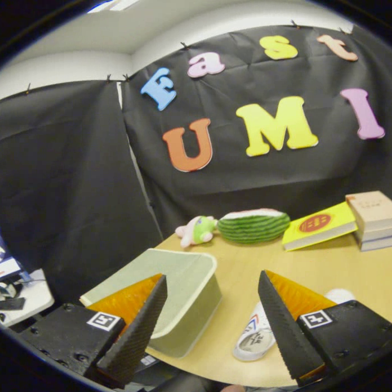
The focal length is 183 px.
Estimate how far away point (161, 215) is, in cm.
126.9
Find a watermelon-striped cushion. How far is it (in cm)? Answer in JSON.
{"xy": [253, 225], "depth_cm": 66.6}
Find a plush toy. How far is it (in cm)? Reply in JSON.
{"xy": [197, 229], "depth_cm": 79.3}
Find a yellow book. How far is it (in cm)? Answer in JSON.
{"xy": [318, 226], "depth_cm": 56.8}
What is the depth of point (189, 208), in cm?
113.3
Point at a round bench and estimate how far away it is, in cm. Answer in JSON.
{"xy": [352, 267], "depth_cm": 38.7}
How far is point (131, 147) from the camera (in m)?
1.190
